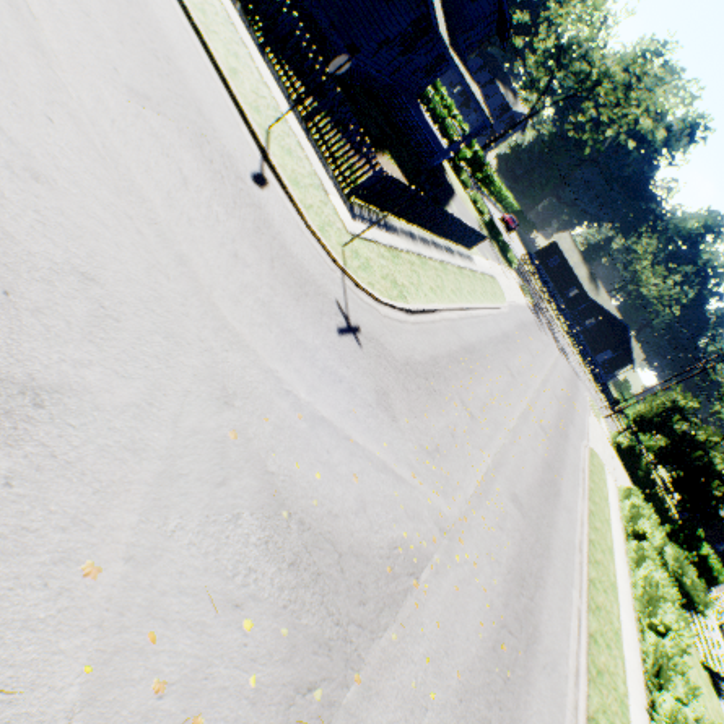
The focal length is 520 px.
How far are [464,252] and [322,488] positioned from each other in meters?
20.8

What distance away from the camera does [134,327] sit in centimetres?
567

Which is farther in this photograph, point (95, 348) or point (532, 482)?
point (532, 482)

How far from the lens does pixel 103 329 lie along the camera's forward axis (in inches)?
210

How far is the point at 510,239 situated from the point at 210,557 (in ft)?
196

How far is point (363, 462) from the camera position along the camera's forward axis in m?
7.99

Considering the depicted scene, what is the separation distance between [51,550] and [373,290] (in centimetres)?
878

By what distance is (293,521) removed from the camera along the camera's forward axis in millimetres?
6147

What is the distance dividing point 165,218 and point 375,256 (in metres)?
6.93

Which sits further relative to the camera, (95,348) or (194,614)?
(95,348)

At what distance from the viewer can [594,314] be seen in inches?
2722

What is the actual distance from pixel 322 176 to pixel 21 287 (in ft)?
30.6

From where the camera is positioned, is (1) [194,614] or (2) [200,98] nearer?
(1) [194,614]

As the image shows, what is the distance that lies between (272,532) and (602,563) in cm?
1514

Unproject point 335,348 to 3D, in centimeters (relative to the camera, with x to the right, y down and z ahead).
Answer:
(-40, -24, 912)

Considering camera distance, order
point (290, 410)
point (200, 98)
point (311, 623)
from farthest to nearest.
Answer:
point (200, 98)
point (290, 410)
point (311, 623)

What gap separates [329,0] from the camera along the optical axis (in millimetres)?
19847

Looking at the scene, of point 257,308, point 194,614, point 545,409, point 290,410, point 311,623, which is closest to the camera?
point 194,614

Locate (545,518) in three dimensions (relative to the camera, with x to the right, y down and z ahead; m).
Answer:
(5.29, 4.43, 14.49)

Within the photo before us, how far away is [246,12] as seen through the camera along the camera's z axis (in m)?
15.1

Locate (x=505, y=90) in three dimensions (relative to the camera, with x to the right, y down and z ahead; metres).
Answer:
(21.64, -40.71, 74.52)

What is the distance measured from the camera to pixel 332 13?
2001 centimetres

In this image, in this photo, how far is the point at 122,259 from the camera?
238 inches
